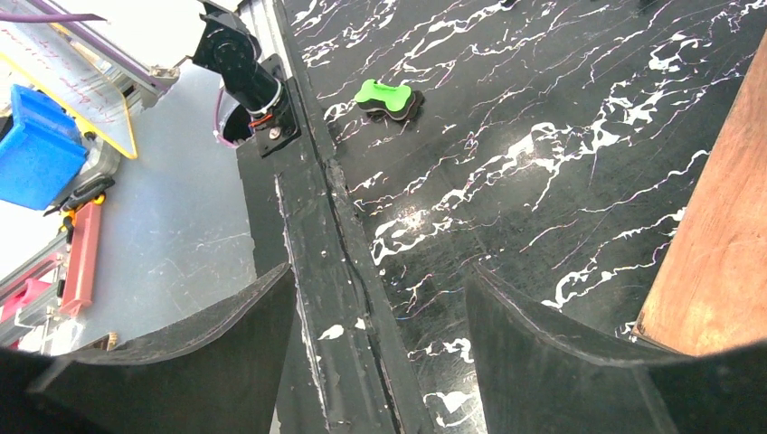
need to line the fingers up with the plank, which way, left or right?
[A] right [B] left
A
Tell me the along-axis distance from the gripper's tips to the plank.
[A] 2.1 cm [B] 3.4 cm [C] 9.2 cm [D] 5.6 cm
B
